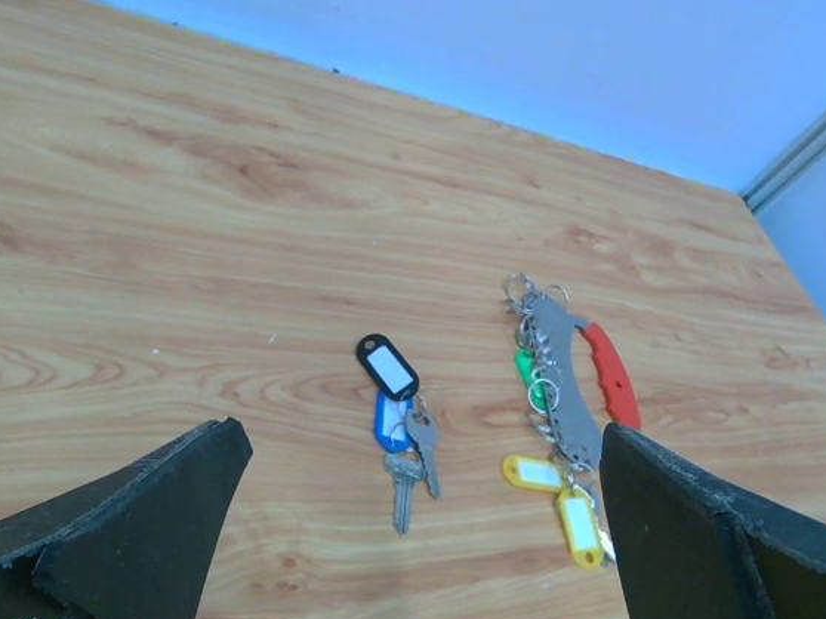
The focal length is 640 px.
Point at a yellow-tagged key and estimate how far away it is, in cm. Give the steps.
Pixel: (576, 510)
Edge pixels: (569, 487), (593, 568)
Span in the image = sqrt((593 - 569)^2 + (568 - 487)^2) = 84 px
Real span ≈ 4.9 cm
Depth = focal length * real span / span in the image = 640 * 4.9 / 84 = 37.3 cm
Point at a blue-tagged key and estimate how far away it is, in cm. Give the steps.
Pixel: (388, 410)
Edge pixels: (393, 400), (393, 452)
Span in the image = 452 - 400 = 52 px
Real span ≈ 3.1 cm
Depth = focal length * real span / span in the image = 640 * 3.1 / 52 = 38.2 cm
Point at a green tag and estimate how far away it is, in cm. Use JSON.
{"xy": [524, 359], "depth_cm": 45.5}
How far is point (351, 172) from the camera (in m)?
0.49
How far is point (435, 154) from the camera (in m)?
0.56
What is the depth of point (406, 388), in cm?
37.5
